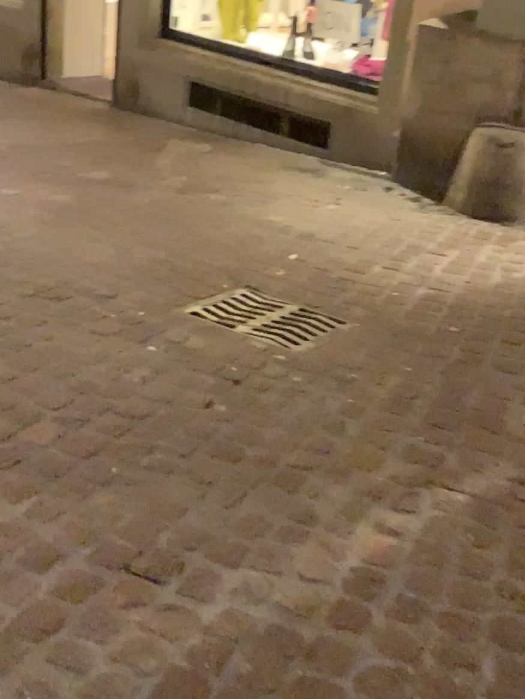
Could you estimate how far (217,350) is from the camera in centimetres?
301

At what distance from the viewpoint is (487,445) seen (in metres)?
2.58

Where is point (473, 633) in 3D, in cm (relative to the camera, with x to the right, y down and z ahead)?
(41, 55, 188)

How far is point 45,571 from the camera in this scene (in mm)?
1964

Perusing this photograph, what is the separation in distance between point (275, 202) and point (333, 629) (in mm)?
3024

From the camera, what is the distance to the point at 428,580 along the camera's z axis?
6.64 feet

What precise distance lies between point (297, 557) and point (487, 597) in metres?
0.40

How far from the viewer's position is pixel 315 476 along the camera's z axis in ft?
7.78

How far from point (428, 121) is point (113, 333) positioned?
251 centimetres

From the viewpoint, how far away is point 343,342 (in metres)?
3.14

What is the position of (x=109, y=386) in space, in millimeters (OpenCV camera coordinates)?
(-431, 104, 2731)

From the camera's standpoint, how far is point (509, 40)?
4.52 metres

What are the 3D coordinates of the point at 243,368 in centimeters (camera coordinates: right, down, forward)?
(-5, 6, 291)

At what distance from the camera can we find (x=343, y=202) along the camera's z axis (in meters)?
4.68

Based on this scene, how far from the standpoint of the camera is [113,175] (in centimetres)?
486
